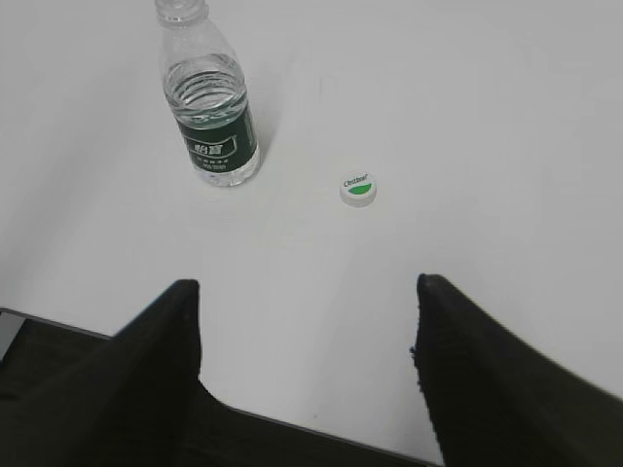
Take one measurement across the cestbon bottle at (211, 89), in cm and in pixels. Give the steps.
Actual span ≈ 5.7 cm
Opposite edges: (167, 99), (245, 82)
Span in pixels = √((245 − 167)² + (99 − 82)²) = 80 px
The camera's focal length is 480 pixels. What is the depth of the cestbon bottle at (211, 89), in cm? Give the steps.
Distance = focal length × actual span ÷ span in pixels = 480 × 5.7 ÷ 80 = 34.2 cm
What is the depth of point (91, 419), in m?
0.065
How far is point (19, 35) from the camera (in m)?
0.532
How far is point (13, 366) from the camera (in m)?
1.092
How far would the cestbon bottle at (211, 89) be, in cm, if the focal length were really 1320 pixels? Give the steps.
Distance = focal length × actual span ÷ span in pixels = 1320 × 5.7 ÷ 80 = 94.0 cm
